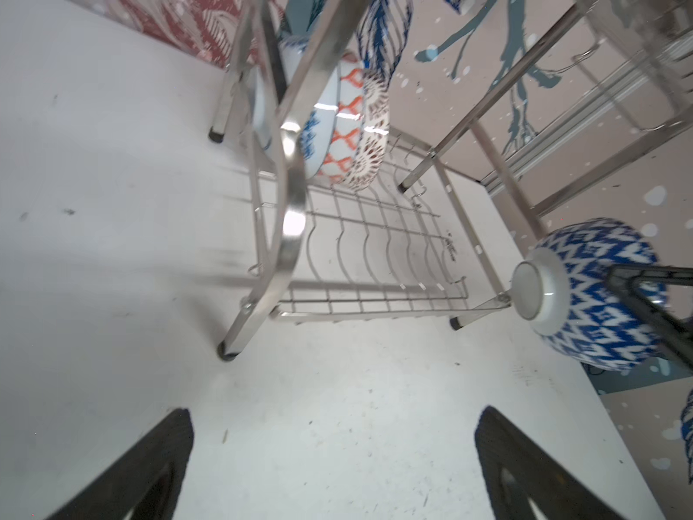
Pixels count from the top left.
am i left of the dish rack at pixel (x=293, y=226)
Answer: No.
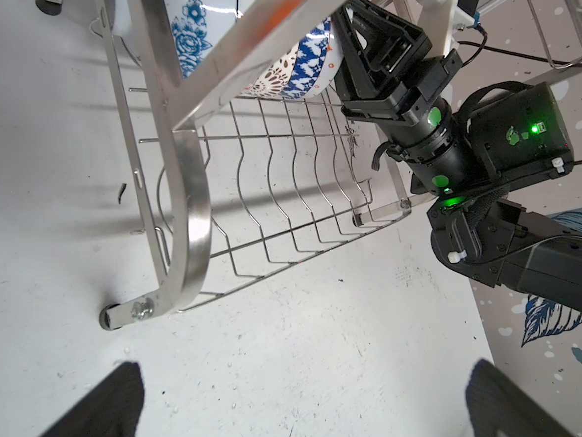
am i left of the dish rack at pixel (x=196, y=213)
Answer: No.
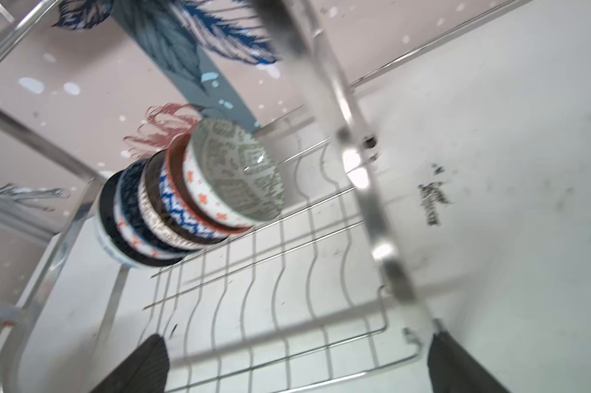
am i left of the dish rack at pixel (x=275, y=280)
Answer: No.
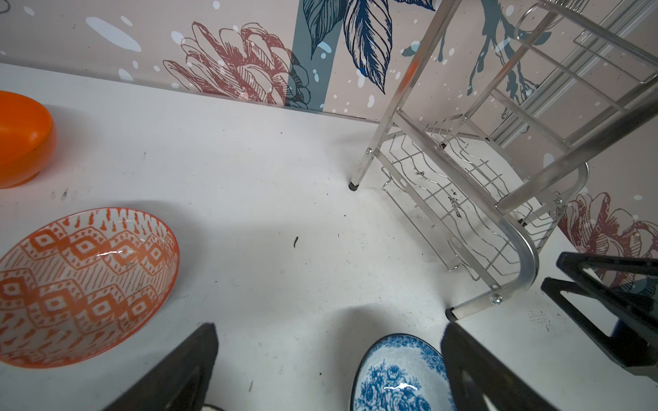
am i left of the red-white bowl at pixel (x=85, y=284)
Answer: No.
